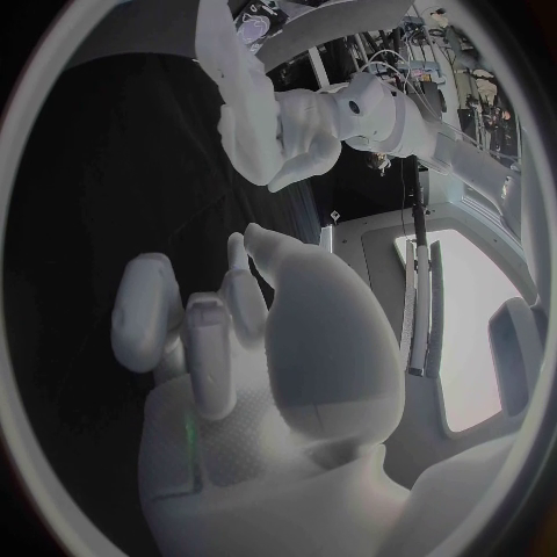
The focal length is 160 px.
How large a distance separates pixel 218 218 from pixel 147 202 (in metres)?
0.334

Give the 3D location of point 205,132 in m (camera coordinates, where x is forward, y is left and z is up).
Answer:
(0.604, 0.342, 0.581)

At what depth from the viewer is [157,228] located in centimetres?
41.7

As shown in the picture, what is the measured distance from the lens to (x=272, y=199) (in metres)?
1.215

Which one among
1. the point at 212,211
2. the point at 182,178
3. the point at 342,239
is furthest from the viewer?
the point at 342,239

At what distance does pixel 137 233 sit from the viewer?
0.357 metres

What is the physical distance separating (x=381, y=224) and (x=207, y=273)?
9.159 feet

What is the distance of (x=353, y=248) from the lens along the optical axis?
2257 millimetres

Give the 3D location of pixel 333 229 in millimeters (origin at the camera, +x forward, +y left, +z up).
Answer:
(2887, -1167, 775)

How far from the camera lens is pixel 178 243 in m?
0.488

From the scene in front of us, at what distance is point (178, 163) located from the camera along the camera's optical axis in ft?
1.571

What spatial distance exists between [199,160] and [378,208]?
3.022 m

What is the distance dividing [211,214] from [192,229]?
13.1 centimetres

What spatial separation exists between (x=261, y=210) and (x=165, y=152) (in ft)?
2.304

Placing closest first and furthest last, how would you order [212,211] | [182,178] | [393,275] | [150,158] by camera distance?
[150,158]
[182,178]
[212,211]
[393,275]

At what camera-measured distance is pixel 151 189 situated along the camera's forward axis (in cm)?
39.2

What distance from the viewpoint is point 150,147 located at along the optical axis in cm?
36.9

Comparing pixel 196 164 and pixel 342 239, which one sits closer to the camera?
pixel 196 164

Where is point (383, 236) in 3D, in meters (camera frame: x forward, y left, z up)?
(2.070, -1.719, 0.531)

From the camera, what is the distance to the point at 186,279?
1.678 feet

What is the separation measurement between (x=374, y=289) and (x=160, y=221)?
2.006m

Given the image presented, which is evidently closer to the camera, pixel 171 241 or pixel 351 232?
pixel 171 241
